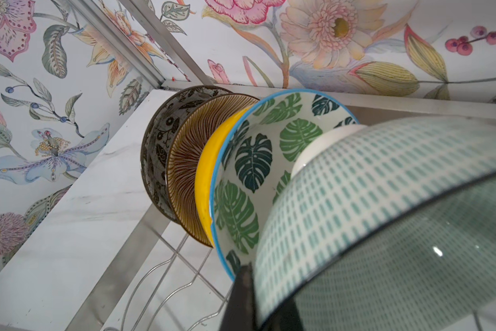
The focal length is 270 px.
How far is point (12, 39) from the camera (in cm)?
52.1
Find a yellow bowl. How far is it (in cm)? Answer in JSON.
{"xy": [204, 171], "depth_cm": 15.9}
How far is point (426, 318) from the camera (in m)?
0.118
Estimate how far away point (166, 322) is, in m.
0.258
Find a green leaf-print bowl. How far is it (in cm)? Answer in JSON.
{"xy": [265, 142], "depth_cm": 19.4}
